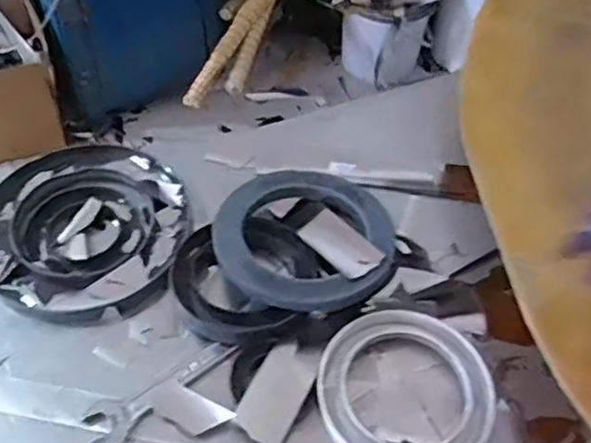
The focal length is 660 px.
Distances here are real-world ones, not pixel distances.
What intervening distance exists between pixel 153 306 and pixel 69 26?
3.687 feet

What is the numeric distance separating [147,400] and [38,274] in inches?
5.94

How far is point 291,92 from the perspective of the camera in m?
1.837

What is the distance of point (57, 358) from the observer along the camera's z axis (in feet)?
1.762

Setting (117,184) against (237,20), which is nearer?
(117,184)

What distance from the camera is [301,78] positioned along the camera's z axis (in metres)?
1.938

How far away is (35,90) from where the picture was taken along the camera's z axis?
5.156 ft

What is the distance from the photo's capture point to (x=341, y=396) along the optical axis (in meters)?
0.503

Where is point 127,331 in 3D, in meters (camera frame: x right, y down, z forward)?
(-0.140, 0.091, 0.548)

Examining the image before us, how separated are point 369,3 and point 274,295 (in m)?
1.308

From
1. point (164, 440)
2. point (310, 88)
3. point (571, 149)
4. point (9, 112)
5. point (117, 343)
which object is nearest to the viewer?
point (164, 440)

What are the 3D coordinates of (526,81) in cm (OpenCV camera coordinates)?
(22.3, -13.5, 63.8)

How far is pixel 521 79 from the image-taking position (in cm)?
64.2

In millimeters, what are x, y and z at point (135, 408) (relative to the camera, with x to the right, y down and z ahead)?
(-122, 143, 503)

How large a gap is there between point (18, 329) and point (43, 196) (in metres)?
0.126

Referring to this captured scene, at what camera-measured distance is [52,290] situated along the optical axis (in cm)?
56.6

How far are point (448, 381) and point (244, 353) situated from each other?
0.164 metres

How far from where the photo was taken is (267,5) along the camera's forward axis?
5.532 feet

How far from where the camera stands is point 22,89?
1.558m

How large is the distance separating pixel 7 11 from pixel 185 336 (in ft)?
4.466

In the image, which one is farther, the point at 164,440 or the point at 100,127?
the point at 100,127

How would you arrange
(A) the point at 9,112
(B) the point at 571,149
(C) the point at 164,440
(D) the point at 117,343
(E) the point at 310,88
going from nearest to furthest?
1. (C) the point at 164,440
2. (D) the point at 117,343
3. (B) the point at 571,149
4. (A) the point at 9,112
5. (E) the point at 310,88

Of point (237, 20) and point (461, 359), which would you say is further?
point (237, 20)
